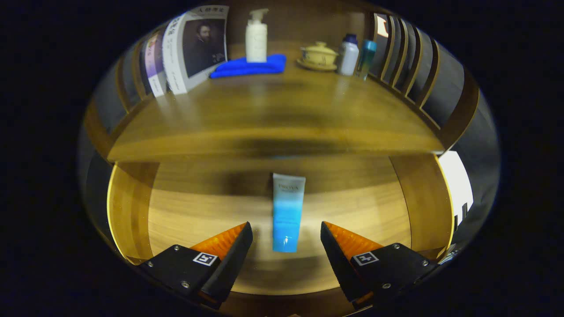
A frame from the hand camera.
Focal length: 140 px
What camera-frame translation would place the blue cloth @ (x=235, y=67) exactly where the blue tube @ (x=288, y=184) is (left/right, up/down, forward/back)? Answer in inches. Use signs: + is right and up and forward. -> [+3.8, -9.3, +0.5]
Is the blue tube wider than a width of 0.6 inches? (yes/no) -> yes
